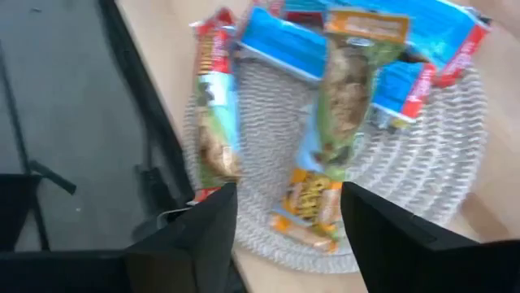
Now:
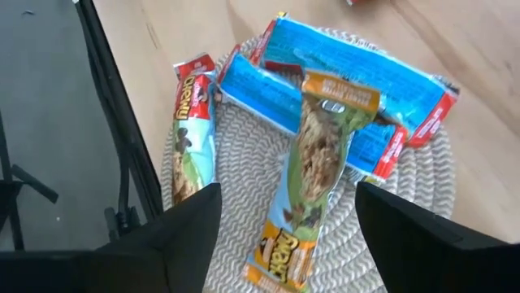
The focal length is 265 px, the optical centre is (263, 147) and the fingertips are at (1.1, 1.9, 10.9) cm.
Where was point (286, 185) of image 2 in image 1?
[313, 127]
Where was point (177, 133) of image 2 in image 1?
[199, 88]
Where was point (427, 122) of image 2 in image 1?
[457, 57]
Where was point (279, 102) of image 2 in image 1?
[303, 48]
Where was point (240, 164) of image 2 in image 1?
[263, 119]
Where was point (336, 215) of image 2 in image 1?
[362, 160]
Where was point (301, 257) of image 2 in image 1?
[330, 197]
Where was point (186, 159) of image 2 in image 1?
[209, 113]
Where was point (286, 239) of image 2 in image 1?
[314, 181]
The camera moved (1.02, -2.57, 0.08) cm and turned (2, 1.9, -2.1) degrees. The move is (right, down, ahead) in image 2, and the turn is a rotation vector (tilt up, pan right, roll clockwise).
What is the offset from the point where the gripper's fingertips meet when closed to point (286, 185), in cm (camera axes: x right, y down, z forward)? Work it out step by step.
In image 1: (313, 127)
Lens distortion: small
Corrected for the turn = (313, 127) rotated by (-2, -1.9, 2.1) degrees = (304, 138)
Disparity in y = 138 − 185 = -47 px
Pixels from centre = 138 − 147 = -9 px
Depth = (focal length × move down − pixels from centre × move ahead) / disparity = (265 × (-2.57) − (-9) × 0.08) / (-47) = (-681.05 − (-0.72)) / (-47) = -680.33 / (-47) = 14.5 cm
Right of the camera = (x − centre x) × depth / focal length = (286 − 263) × 14.5 / 265 = 1.3 cm
Down from the camera = (y − centre y) × depth / focal length = (185 − 147) × 14.5 / 265 = 2.1 cm
Offset = (right, down, depth) − fingertips = (1.3, 2.1, 14.5) − (1.1, 1.9, 10.9) = (0.2, 0.2, 3.6) cm
If I closed now, would that point be between the fingertips? no
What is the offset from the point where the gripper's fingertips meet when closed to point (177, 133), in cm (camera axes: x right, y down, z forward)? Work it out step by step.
In image 1: (199, 88)
Lens distortion: small
Corrected for the turn = (199, 88) rotated by (-2, -1.9, 2.1) degrees = (192, 95)
Disparity in y = 95 − 133 = -38 px
Pixels from centre = 95 − 147 = -52 px
Depth = (focal length × move down − pixels from centre × move ahead) / disparity = (265 × (-2.57) − (-52) × 0.08) / (-38) = (-681.05 − (-4.16)) / (-38) = -676.89 / (-38) = 17.8 cm
Right of the camera = (x − centre x) × depth / focal length = (177 − 263) × 17.8 / 265 = -5.8 cm
Down from the camera = (y − centre y) × depth / focal length = (133 − 147) × 17.8 / 265 = -0.9 cm
Offset = (right, down, depth) − fingertips = (-5.8, -0.9, 17.8) − (1.1, 1.9, 10.9) = (-6.9, -2.8, 6.9) cm
If I closed now, would that point be between the fingertips? no
